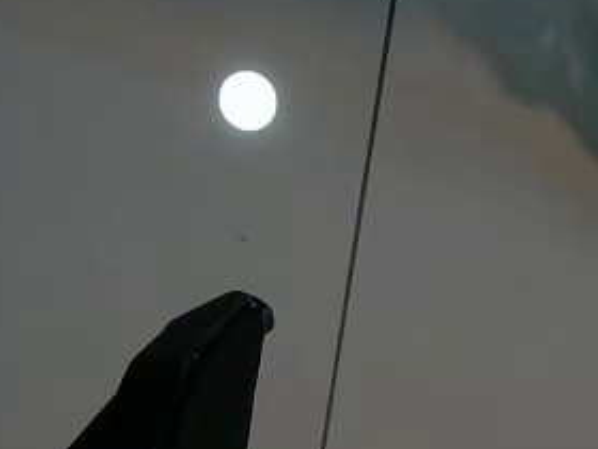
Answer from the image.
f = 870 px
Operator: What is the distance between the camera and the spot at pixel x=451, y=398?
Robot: Approximately 647 millimetres.
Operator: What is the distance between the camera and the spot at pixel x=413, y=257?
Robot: Approximately 618 millimetres.
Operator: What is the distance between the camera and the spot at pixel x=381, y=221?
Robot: Approximately 615 millimetres.
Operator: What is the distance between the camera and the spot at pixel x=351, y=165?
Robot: Approximately 609 millimetres.
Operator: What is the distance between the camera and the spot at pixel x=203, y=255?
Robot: Approximately 655 millimetres.
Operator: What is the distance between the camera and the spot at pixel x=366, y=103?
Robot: Approximately 593 millimetres.
